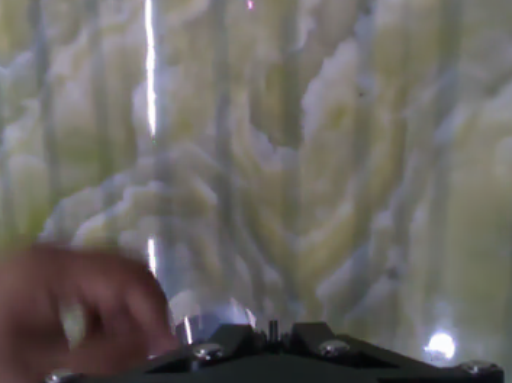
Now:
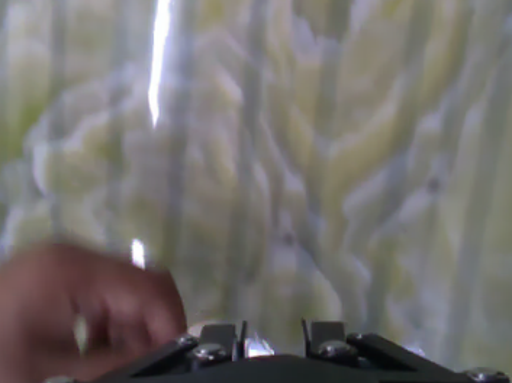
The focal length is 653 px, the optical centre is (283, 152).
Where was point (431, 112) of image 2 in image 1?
[383, 210]
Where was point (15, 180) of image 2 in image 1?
hidden
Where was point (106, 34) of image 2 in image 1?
[92, 147]
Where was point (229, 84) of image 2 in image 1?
[204, 189]
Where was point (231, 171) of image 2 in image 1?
[215, 263]
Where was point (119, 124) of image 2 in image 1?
[113, 224]
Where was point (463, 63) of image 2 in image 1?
[404, 166]
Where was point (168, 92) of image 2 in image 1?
[152, 196]
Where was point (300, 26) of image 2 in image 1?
[259, 138]
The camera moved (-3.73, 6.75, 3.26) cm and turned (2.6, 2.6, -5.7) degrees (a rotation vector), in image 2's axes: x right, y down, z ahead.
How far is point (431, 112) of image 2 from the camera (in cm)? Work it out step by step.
Match in image 1: (383, 210)
Lens distortion: small
With the camera's turn undone = (383, 210) rotated by (-2.6, -2.6, 5.7) degrees = (346, 248)
Shift in y = 248 - 112 = 136 px
Pixels from centre = 248 - 152 = 96 px
Depth = (focal length · move down - pixels from centre · move ahead) / shift = (653 · 6.75 - 96 · 3.26) / 136 = (4407.75 - 312.96) / 136 = 4094.79 / 136 = 30.1 cm
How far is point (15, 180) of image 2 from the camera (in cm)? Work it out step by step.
Match in image 1: hidden, so can't triangulate
Estimated depth ≈ 40.1 cm
